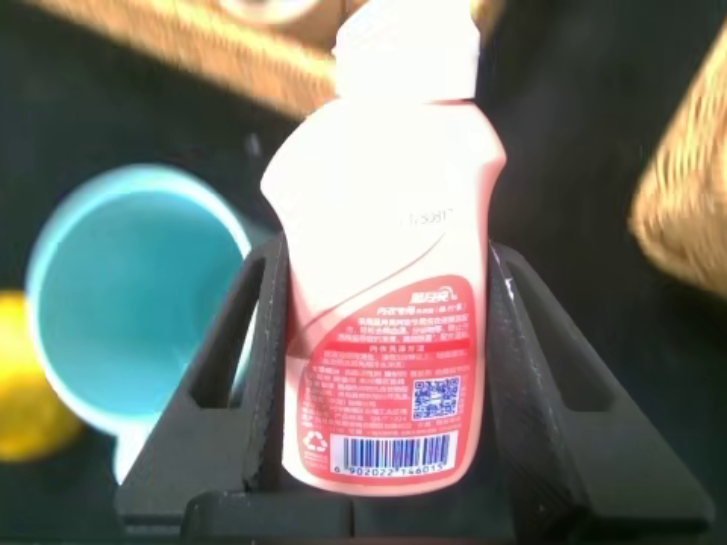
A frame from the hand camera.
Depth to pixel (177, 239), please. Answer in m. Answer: around 0.19 m
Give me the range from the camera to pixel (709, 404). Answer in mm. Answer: around 213 mm
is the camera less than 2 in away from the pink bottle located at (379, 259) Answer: no
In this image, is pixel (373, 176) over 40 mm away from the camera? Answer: yes
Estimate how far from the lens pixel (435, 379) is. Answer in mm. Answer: around 104 mm
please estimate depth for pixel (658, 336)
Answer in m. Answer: around 0.22 m
